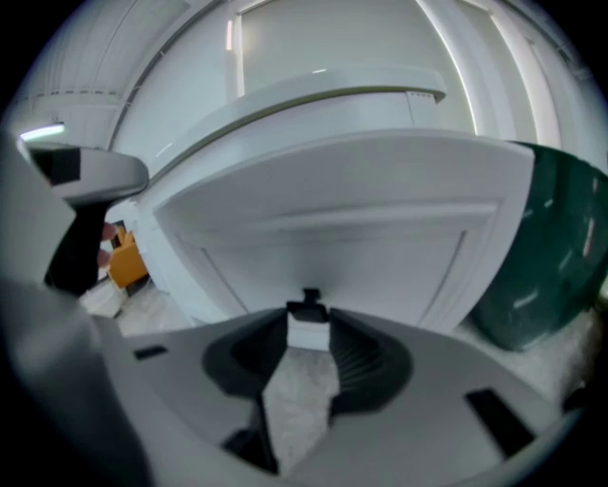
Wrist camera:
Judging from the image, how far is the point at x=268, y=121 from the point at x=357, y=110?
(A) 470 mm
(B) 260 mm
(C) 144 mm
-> C
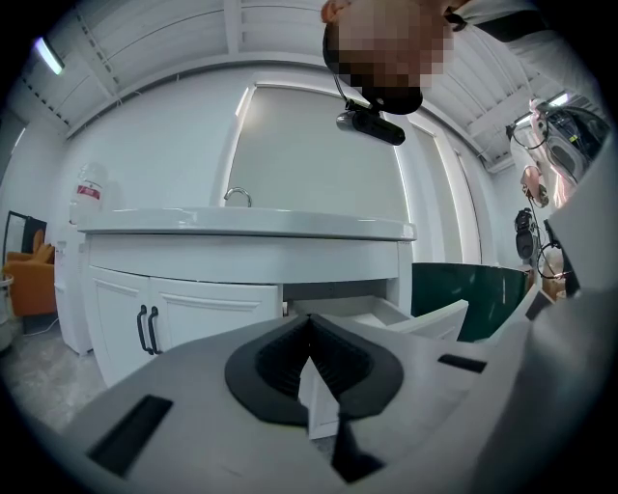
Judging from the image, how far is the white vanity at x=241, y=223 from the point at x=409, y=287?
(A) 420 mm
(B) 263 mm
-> A
